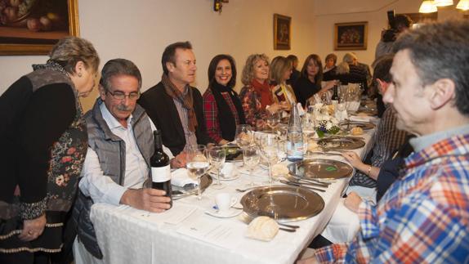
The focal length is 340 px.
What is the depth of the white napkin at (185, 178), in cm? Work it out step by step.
Edge pixels: (170, 181), (195, 181)
Actual span ~ 12.7 cm
Apparent span = 195 - 170 = 25 px
Depth = focal length * actual span / apparent span = 340 * 12.7 / 25 = 172.7 cm
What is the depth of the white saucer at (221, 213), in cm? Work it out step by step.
Edge pixels: (204, 213), (242, 211)
Actual span ~ 15.6 cm
Apparent span = sqrt((242 - 204)**2 + (213 - 211)**2) = 38 px
Depth = focal length * actual span / apparent span = 340 * 15.6 / 38 = 139.6 cm
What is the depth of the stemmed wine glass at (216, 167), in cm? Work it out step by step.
Edge pixels: (215, 146), (221, 188)
Actual span ~ 20.9 cm
Apparent span = sqrt((221 - 215)**2 + (188 - 146)**2) = 42 px
Depth = focal length * actual span / apparent span = 340 * 20.9 / 42 = 169.2 cm
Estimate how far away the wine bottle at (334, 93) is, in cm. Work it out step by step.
Edge pixels: (335, 85), (336, 100)
Actual span ~ 24.2 cm
Apparent span = sqrt((336 - 335)**2 + (100 - 85)**2) = 15 px
Depth = focal length * actual span / apparent span = 340 * 24.2 / 15 = 548.5 cm
